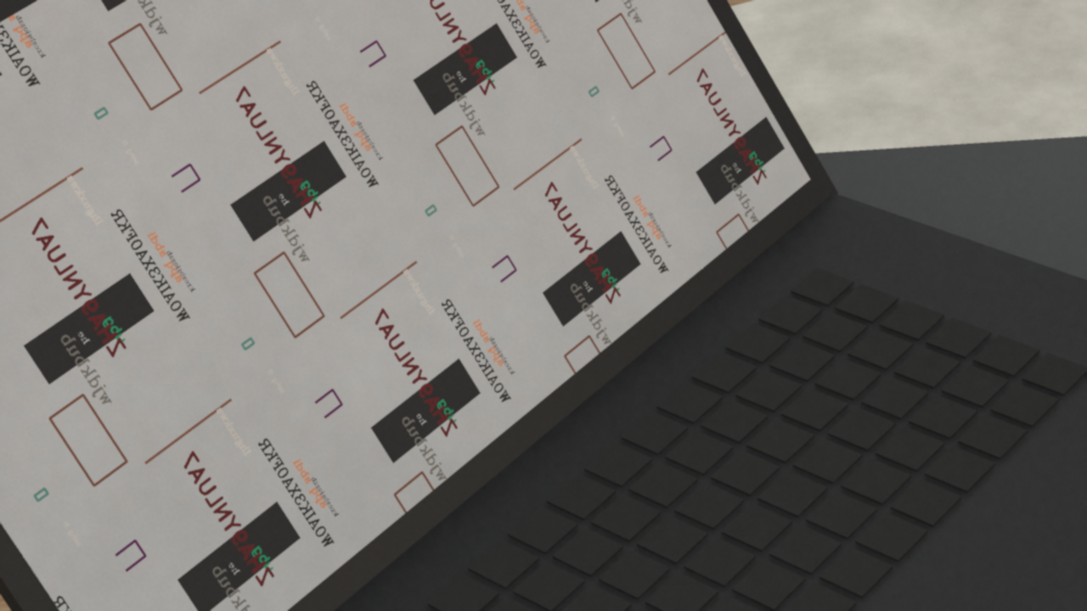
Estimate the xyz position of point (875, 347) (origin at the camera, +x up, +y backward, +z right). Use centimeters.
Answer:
(-1.4, -83.5, 11.3)

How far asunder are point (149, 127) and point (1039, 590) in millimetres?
306

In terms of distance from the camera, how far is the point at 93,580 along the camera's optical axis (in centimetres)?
72.3

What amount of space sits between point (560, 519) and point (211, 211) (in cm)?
14.8

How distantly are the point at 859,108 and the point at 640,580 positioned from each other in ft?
3.007

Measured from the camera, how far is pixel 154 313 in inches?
29.47

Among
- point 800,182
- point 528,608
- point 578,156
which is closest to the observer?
point 528,608

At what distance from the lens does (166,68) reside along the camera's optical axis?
0.765m

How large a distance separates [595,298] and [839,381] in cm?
8.9

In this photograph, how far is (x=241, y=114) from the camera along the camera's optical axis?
0.777 meters

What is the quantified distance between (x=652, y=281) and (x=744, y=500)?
0.352ft

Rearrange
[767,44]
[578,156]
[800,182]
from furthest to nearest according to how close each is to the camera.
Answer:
1. [767,44]
2. [800,182]
3. [578,156]

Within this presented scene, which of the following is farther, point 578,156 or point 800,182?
point 800,182

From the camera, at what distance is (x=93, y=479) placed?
728 millimetres

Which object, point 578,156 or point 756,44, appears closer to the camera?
point 578,156

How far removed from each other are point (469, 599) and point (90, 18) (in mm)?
214

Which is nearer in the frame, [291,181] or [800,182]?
[291,181]

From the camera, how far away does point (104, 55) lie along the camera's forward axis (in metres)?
0.754

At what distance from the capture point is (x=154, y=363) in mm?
746

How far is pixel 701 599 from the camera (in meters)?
0.747

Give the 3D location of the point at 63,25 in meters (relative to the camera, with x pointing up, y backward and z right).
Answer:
(0.085, -0.747, -0.147)

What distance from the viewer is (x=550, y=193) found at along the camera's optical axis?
84.1 cm

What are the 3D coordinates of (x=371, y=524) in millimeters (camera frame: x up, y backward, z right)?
(-70, -779, -55)
